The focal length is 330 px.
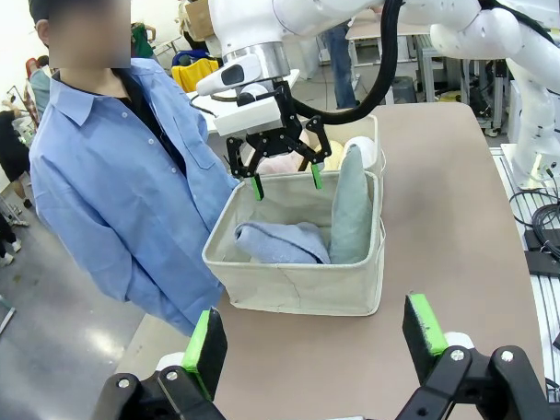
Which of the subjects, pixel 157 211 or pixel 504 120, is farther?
pixel 504 120

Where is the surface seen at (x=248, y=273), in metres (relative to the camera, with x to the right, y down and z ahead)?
(-0.050, 0.099, 0.518)

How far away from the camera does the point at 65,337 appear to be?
1.838m

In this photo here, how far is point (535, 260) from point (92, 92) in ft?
3.356

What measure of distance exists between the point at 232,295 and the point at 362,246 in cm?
24.6

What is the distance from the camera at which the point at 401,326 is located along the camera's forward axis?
49.9 centimetres

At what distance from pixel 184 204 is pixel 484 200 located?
2.176 ft

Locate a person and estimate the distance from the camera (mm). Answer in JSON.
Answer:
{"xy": [122, 184], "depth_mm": 600}

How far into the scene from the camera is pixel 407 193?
0.721 metres

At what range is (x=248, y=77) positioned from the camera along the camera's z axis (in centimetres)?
39.5

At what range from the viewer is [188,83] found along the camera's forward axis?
3333 mm

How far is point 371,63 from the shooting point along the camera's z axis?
12.421 ft

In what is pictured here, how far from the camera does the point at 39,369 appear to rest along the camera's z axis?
166.4cm

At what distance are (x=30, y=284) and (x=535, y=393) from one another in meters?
3.374

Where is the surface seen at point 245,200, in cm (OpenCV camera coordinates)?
(-7.1, -2.0, 68.4)

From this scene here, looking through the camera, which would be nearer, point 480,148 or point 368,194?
point 368,194

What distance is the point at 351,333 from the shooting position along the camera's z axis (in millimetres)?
516

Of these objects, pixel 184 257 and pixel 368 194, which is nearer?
pixel 368 194
